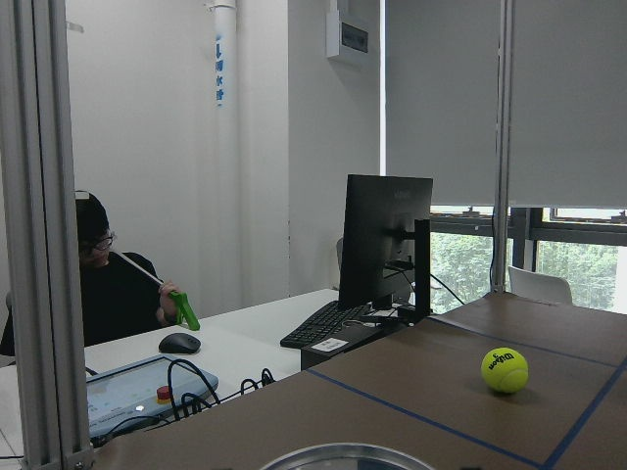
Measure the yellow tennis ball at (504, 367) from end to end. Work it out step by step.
Physical size ≈ 6.6 cm
Endpoints: (504, 348), (504, 392)
Size in the image = 392 - 348 = 44 px
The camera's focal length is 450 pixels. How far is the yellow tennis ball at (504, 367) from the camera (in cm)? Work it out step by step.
Distance from the camera = focal length · physical size / size in the image = 450 · 6.6 / 44 = 67.5 cm
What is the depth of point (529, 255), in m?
2.71
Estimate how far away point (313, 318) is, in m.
1.39
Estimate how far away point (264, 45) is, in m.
2.47
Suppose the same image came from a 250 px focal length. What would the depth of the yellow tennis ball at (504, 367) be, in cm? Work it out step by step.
Distance from the camera = focal length · physical size / size in the image = 250 · 6.6 / 44 = 37.5 cm
